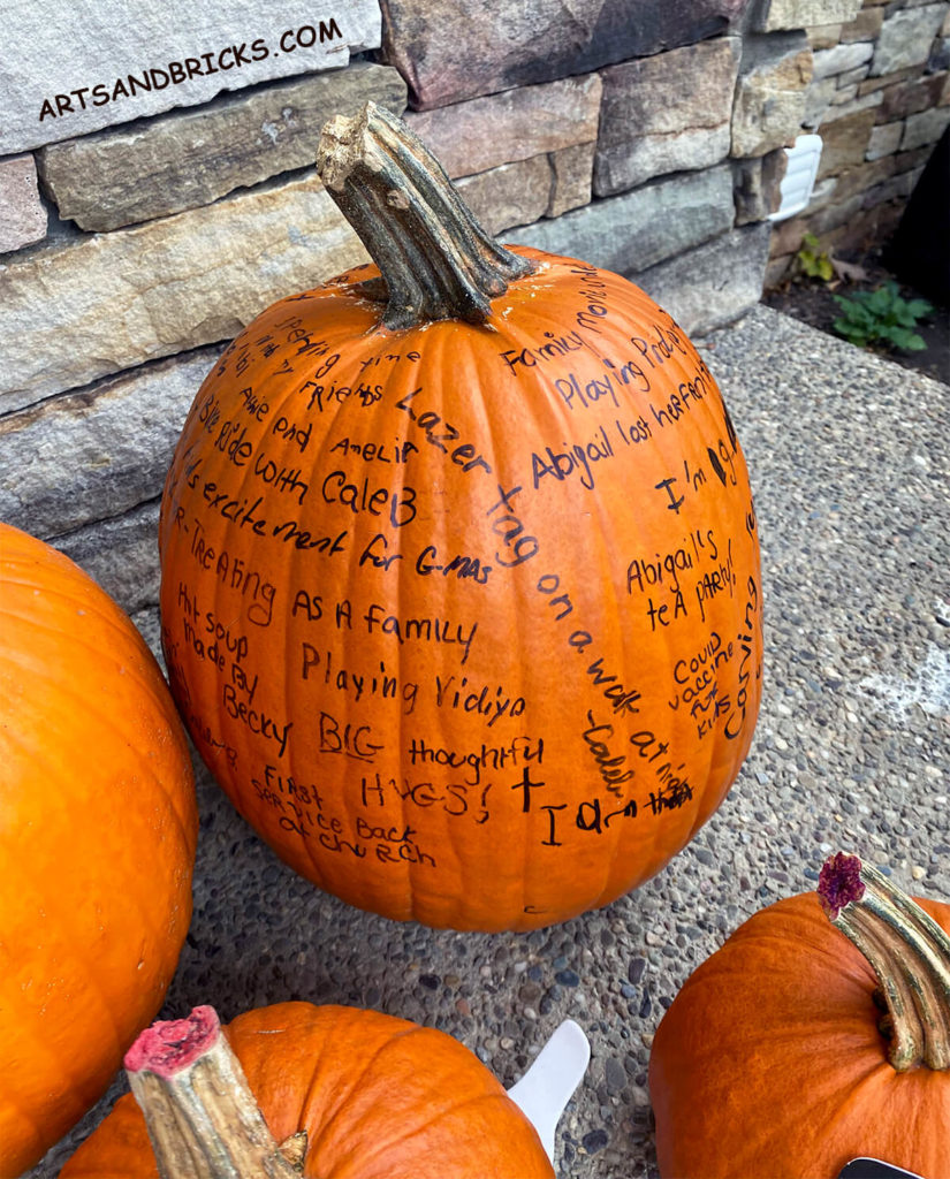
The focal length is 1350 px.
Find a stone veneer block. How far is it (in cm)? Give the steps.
Location: (206, 146)
Endpoints: (54, 199), (404, 83)
Apparent size = sqrt((404 - 54)^2 + (199 - 83)^2) = 369 px
True size: about 23.3 cm
Depth = focal length * true size / apparent size = 1350 * 23.3 / 369 = 85.2 cm
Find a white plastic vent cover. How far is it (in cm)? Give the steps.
Location: (798, 176)
Endpoints: (784, 219), (812, 136)
Apparent size = sqrt((812 - 784)^2 + (219 - 136)^2) = 88 px
True size: about 9.8 cm
Depth = focal length * true size / apparent size = 1350 * 9.8 / 88 = 150.3 cm
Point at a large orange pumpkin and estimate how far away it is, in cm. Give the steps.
Location: (461, 569)
Endpoints: (385, 114), (519, 928)
Apparent size = sqrt((519 - 385)^2 + (928 - 114)^2) = 825 px
True size: about 39.5 cm
Depth = focal length * true size / apparent size = 1350 * 39.5 / 825 = 64.6 cm
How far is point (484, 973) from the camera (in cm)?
75.5
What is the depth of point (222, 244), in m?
0.894
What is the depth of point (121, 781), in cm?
63.0
